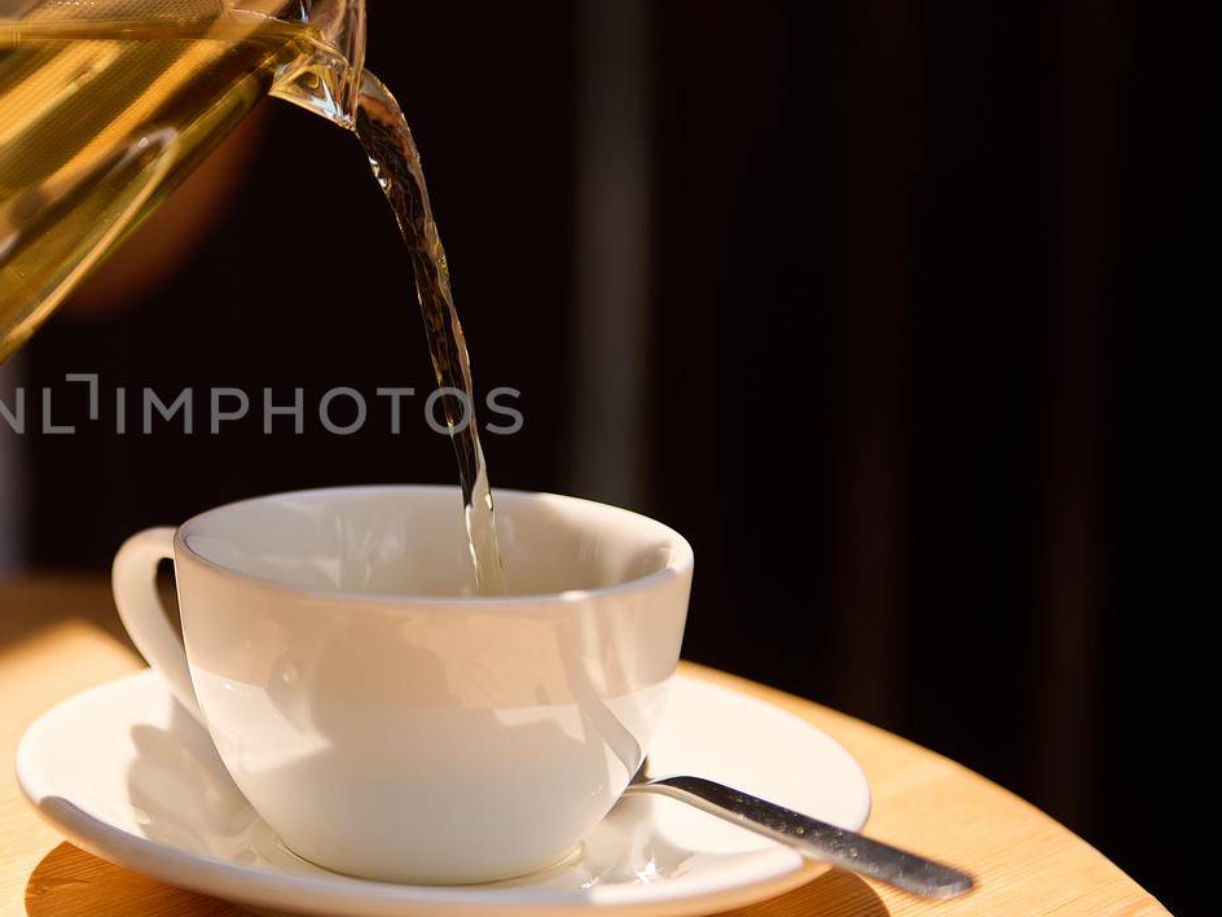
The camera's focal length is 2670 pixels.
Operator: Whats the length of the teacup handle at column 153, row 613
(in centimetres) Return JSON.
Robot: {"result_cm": 4.0}
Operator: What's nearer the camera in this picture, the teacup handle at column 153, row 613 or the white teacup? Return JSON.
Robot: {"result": "white teacup"}
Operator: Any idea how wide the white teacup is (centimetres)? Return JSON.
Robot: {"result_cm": 9.6}
